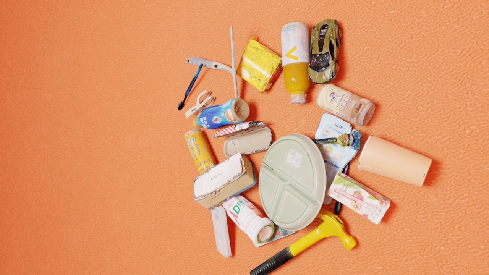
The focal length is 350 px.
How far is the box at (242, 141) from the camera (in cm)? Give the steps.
Opposite edges: (212, 137), (266, 124)
True span across the view ≈ 14.7 cm
Span in the image = sqrt((266 - 212)^2 + (137 - 124)^2) = 56 px
Depth = focal length * true span / span in the image = 350 * 14.7 / 56 = 91.9 cm
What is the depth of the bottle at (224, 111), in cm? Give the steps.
Opposite edges: (193, 120), (249, 107)
True span across the view ≈ 16.0 cm
Span in the image = sqrt((249 - 193)^2 + (120 - 107)^2) = 57 px
Depth = focal length * true span / span in the image = 350 * 16.0 / 57 = 98.2 cm
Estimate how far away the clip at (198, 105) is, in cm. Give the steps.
Opposite edges: (186, 117), (215, 97)
True span across the view ≈ 10.5 cm
Span in the image = sqrt((215 - 186)^2 + (117 - 97)^2) = 35 px
Depth = focal length * true span / span in the image = 350 * 10.5 / 35 = 105.0 cm
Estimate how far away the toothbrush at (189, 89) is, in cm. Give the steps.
Opposite edges: (200, 64), (178, 110)
True span across the view ≈ 15.4 cm
Span in the image = sqrt((200 - 178)^2 + (110 - 64)^2) = 51 px
Depth = focal length * true span / span in the image = 350 * 15.4 / 51 = 105.7 cm
